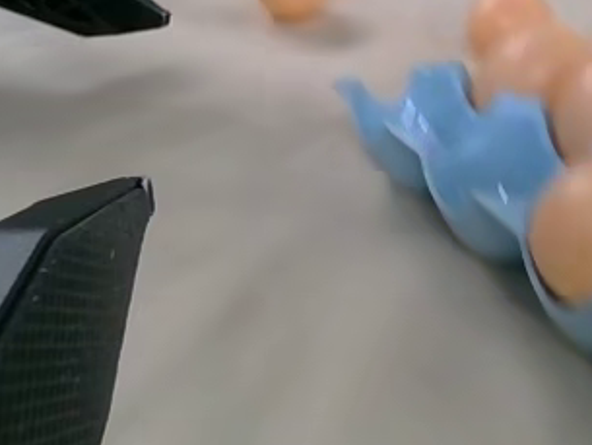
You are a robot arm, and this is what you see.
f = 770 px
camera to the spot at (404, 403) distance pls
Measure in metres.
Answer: around 0.203 metres
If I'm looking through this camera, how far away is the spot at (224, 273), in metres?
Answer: around 0.242 metres
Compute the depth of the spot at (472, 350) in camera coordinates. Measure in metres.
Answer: around 0.219 metres
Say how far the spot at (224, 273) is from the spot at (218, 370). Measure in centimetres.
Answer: around 4.0 centimetres
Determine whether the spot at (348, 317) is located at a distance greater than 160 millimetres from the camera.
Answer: yes
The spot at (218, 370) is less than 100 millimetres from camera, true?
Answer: no
